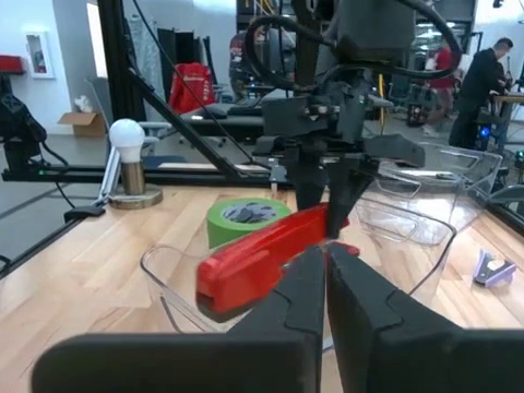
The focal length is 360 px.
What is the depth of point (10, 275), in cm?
42.8
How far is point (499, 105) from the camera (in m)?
4.437
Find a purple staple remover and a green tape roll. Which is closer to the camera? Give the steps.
Purple staple remover: at (488, 274), depth: about 43.8 cm
Green tape roll: at (238, 216), depth: about 49.9 cm
Depths: 43.8 < 49.9
Answer: purple staple remover
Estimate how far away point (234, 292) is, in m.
0.243
